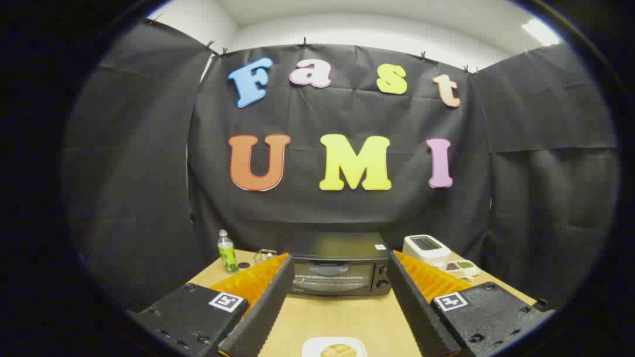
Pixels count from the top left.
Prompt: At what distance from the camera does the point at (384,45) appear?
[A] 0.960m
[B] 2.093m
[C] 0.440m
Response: A

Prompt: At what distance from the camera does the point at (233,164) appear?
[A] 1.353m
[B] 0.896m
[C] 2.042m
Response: B

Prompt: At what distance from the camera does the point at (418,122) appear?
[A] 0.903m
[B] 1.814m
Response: A

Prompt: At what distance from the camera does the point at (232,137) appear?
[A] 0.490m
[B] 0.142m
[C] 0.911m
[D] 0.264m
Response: C

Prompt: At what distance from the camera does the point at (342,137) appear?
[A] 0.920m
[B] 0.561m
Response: A

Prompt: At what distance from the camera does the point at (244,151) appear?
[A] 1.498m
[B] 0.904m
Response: B

